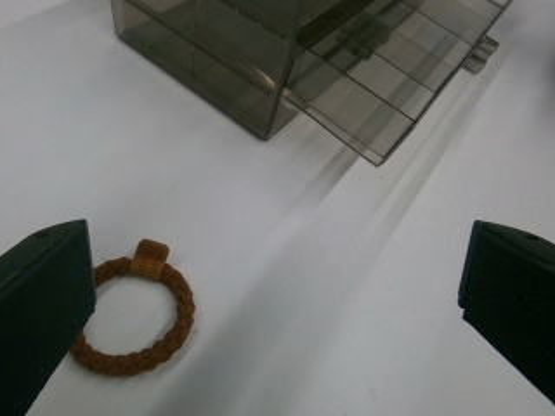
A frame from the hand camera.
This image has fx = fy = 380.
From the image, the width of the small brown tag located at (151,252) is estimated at 1.3 centimetres.
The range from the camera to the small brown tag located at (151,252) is 17.0 centimetres.
